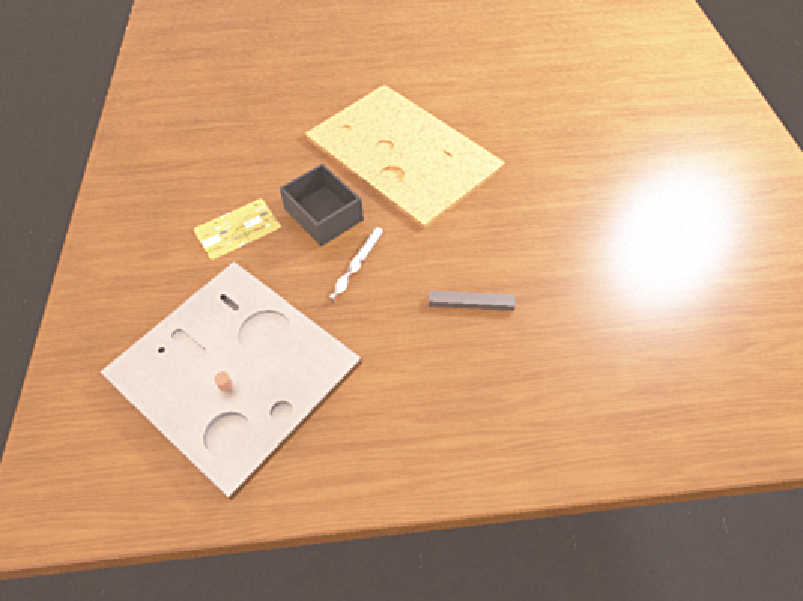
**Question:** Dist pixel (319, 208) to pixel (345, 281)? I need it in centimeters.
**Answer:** 11

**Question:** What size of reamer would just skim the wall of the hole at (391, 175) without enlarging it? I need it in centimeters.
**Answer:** 3

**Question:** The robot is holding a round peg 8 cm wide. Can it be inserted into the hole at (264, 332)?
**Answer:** no

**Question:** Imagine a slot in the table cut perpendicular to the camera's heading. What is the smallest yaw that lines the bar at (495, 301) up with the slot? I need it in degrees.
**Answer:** 4

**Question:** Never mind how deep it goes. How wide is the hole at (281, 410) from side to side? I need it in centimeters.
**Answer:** 2

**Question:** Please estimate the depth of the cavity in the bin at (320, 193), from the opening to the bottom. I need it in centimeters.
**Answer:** 3

